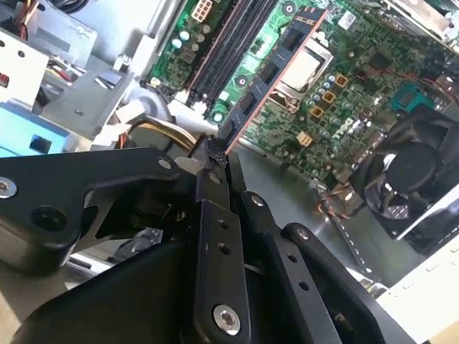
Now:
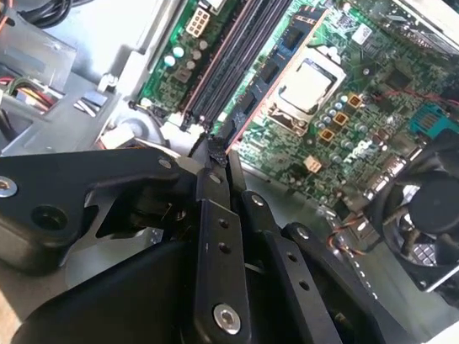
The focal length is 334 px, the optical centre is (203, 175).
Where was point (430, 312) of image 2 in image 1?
[401, 259]
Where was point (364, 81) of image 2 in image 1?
[349, 63]
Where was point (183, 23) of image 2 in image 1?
[188, 9]
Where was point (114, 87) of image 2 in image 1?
[127, 67]
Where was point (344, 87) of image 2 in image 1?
[332, 68]
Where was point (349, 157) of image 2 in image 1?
[337, 133]
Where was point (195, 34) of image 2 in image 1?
[199, 19]
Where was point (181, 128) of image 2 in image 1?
[186, 104]
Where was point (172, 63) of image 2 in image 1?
[178, 46]
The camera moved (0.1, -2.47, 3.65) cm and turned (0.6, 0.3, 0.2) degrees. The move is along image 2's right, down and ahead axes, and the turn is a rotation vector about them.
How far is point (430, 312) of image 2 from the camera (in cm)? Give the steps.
Match in image 1: (401, 259)
Lens distortion: small
With the camera's turn undone = (401, 259) rotated by (-0.6, -0.3, -0.2) degrees = (399, 262)
Shift in y = 262 − 312 = -50 px
Pixels from centre = 262 − 175 = 87 px
Depth = (focal length × move down − pixels from centre × move ahead) / shift = (334 × (-2.47) − 87 × 3.65) / (-50) = (-824.98 − 317.55) / (-50) = -1142.53 / (-50) = 22.9 cm
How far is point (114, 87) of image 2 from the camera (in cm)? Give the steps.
Match in image 1: (127, 67)
Lens distortion: small
With the camera's turn undone = (127, 67) rotated by (-0.6, -0.3, -0.2) degrees = (125, 71)
Shift in y = 71 − 87 = -16 px
Pixels from centre = 71 − 175 = -104 px
Depth = (focal length × move down − pixels from centre × move ahead) / shift = (334 × (-2.47) − (-104) × 3.65) / (-16) = (-824.98 − (-379.6)) / (-16) = -445.38 / (-16) = 27.8 cm
